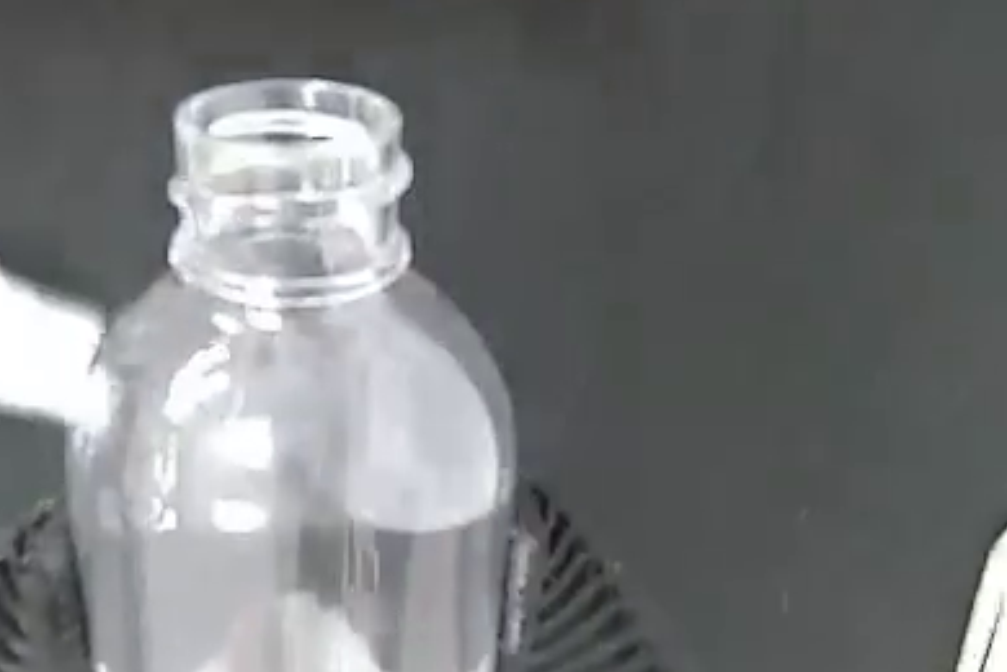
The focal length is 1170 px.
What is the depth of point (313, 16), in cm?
22.9
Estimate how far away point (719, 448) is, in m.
0.268
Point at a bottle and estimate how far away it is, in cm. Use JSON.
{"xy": [293, 469], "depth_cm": 10.9}
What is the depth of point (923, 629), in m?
0.288
